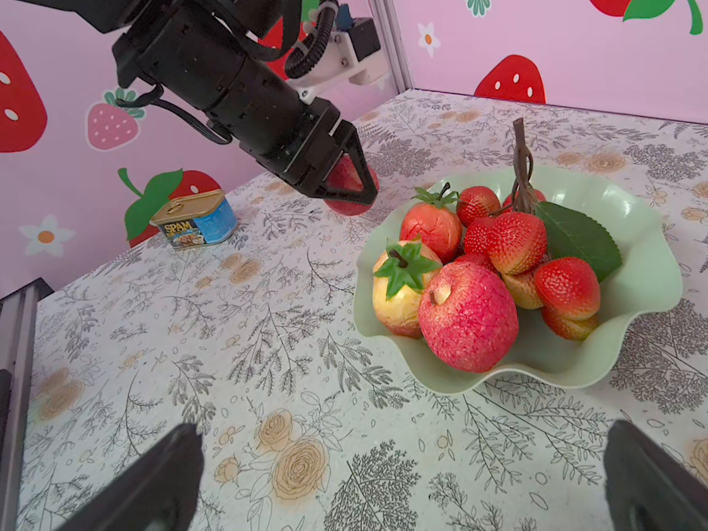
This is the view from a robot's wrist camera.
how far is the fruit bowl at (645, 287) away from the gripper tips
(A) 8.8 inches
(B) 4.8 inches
(A) 8.8 inches
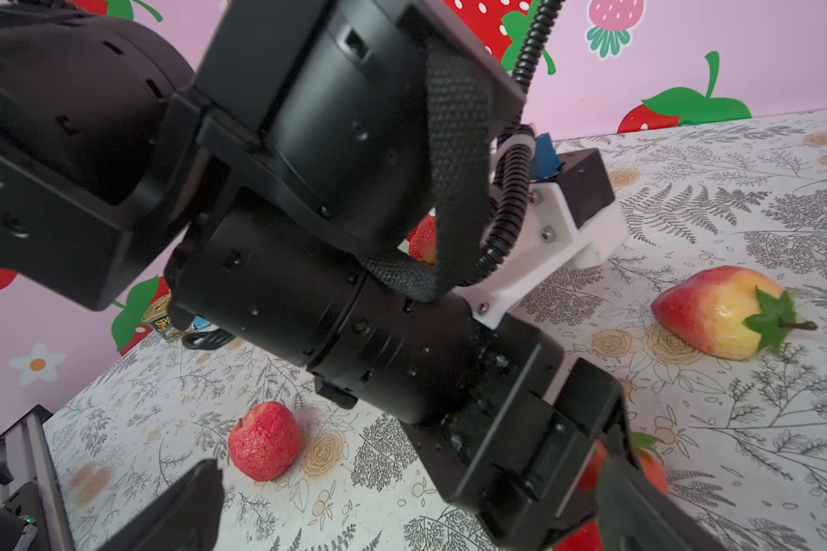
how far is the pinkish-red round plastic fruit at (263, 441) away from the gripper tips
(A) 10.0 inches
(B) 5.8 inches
(A) 10.0 inches
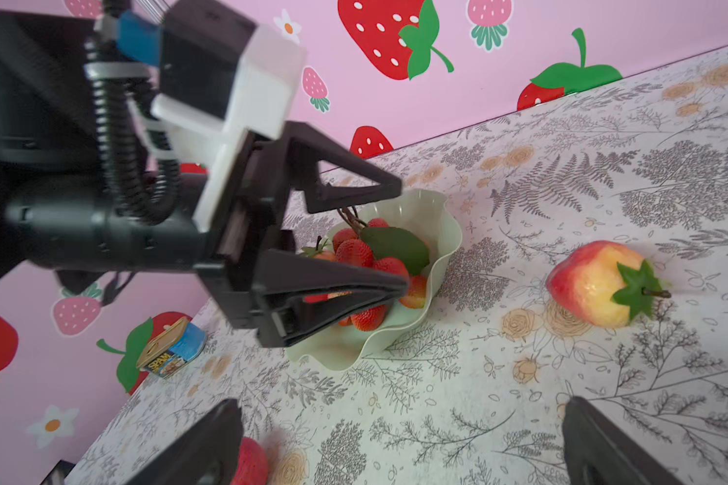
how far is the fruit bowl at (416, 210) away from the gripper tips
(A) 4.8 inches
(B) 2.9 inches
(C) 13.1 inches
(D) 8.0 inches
(C) 13.1 inches
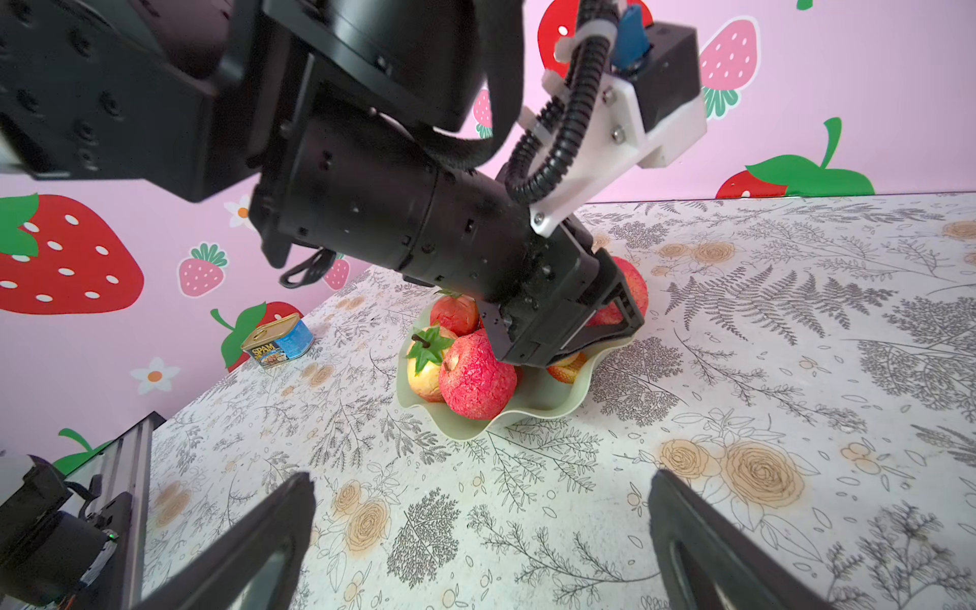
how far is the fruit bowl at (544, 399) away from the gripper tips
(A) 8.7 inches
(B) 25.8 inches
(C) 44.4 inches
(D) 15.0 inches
(A) 8.7 inches
